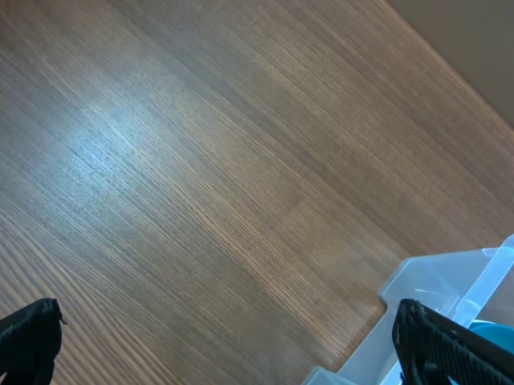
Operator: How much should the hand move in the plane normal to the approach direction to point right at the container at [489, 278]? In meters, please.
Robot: 0.196 meters to the right, then 0.099 meters down
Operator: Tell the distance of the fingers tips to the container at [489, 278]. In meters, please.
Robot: 0.257 meters
